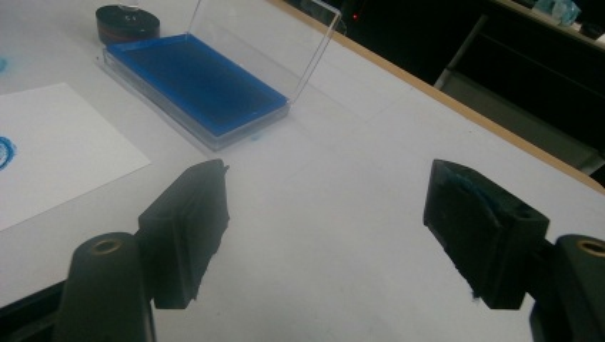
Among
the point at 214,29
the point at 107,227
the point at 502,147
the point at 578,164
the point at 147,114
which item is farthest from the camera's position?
the point at 578,164

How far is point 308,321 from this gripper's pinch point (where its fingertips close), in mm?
82

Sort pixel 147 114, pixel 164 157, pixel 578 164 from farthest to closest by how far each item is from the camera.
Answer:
pixel 578 164 > pixel 147 114 > pixel 164 157

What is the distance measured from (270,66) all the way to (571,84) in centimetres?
154.9

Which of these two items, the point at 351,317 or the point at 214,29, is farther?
the point at 214,29

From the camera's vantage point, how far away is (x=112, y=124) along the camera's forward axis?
21.3cm

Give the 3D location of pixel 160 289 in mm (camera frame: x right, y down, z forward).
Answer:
(-32, 27, 69)

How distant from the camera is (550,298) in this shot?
59 mm

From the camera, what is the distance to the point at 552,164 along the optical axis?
1.359 feet

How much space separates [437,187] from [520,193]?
27.9 cm

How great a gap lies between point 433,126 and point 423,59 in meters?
1.419

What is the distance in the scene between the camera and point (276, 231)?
18.9cm

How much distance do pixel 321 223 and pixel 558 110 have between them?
5.321ft

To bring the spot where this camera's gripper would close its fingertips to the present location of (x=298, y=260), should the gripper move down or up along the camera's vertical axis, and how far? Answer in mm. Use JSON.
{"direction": "down", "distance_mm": 45}

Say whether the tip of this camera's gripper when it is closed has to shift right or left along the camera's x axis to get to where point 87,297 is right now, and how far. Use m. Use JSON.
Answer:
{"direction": "left", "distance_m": 0.044}

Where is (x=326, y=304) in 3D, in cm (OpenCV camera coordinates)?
(1.3, 7.1, 16.5)

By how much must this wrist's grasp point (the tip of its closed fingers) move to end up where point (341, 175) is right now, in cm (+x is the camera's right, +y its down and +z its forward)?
(2.3, -0.2, 13.3)

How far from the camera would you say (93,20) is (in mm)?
304

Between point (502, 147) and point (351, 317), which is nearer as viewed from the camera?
point (351, 317)

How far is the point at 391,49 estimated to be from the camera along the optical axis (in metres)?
1.676

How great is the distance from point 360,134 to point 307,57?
8.6 cm

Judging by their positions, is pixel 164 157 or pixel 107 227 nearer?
pixel 107 227

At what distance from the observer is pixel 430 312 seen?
0.180 meters

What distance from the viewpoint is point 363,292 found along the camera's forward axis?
6.96 inches

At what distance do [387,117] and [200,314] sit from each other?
0.270 meters

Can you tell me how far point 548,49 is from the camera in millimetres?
1277

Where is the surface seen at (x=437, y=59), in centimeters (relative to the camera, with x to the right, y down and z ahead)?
(67.7, -55.9, 154.4)
